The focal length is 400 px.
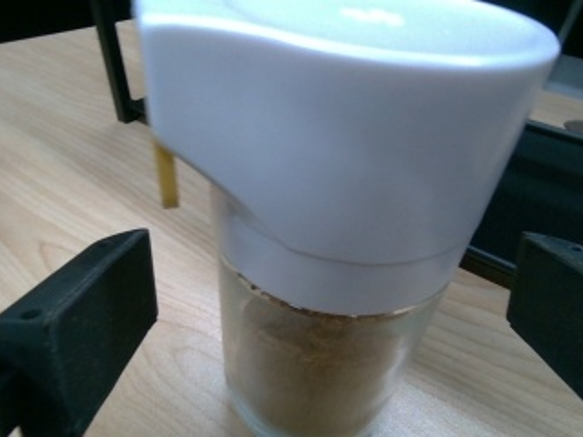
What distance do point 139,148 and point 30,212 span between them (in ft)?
0.186

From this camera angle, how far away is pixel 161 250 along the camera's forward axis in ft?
0.441

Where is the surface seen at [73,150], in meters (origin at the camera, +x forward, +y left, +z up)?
(0.178, 0.097, 0.031)

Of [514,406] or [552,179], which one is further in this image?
[552,179]

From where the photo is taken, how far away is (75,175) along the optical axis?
163 mm

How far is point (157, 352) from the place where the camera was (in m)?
0.105

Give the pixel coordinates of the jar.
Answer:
(339,239)

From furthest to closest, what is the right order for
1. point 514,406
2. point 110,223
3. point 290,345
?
point 110,223
point 514,406
point 290,345

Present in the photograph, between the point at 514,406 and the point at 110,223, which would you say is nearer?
the point at 514,406

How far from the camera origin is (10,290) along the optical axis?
11.5cm

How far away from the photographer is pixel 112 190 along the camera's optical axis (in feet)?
0.516

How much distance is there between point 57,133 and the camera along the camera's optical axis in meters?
0.188

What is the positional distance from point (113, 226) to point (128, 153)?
0.169 ft

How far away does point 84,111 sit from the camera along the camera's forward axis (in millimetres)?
208

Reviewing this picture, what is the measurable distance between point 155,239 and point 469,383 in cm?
10.7

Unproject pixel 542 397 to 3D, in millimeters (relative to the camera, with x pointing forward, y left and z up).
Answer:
(104, -67, -48)

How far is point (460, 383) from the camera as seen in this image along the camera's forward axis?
0.105m
